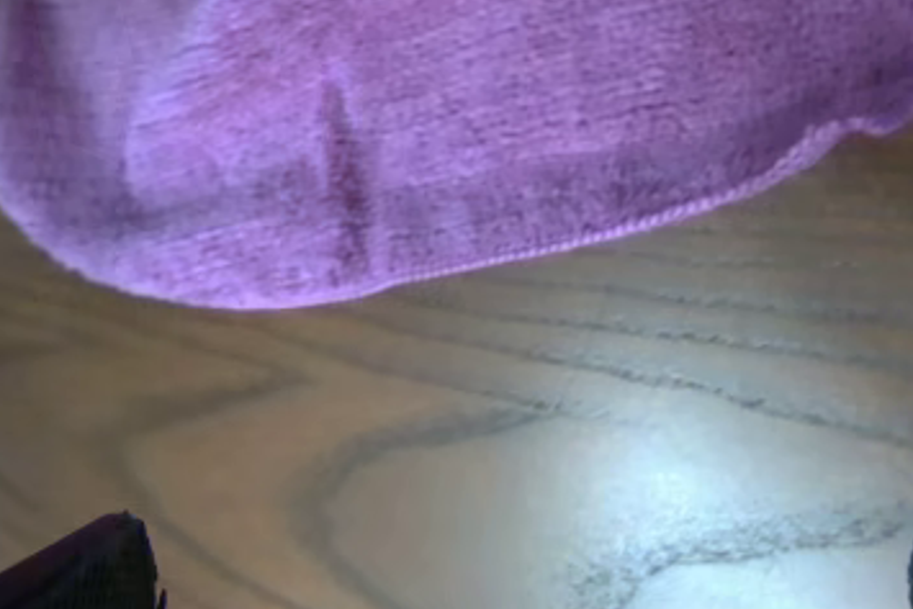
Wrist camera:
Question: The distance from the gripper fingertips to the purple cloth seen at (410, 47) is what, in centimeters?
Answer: approximately 14.7 cm

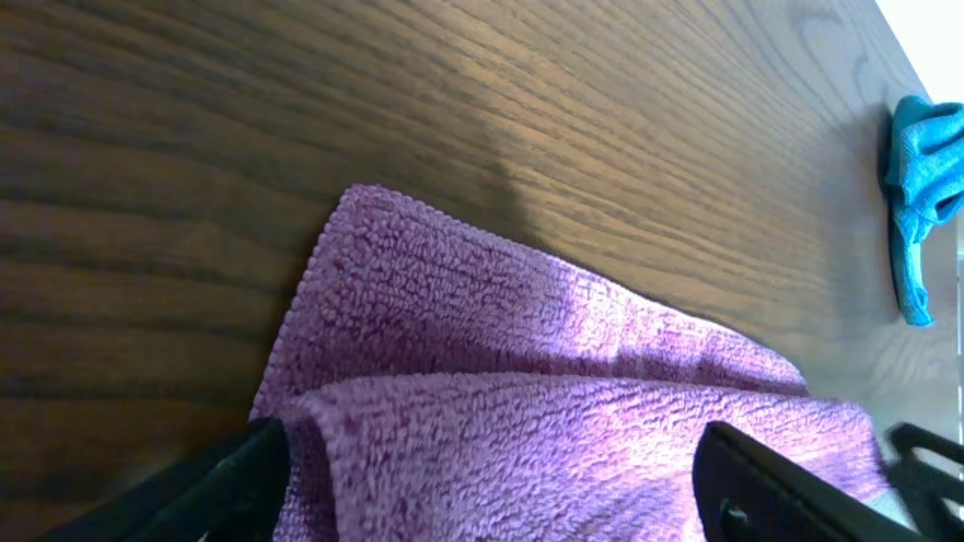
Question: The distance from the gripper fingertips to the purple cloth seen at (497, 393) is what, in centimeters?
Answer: approximately 2.0 cm

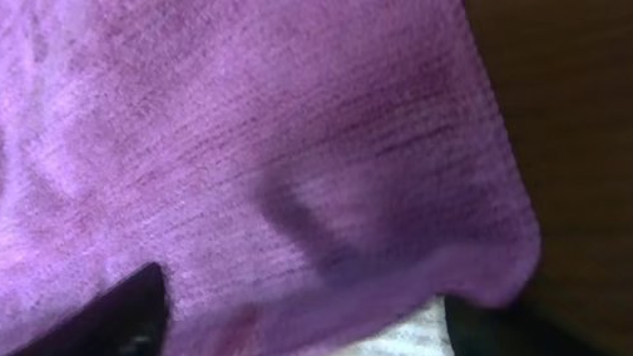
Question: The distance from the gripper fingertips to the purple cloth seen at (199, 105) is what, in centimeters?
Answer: approximately 6.0 cm

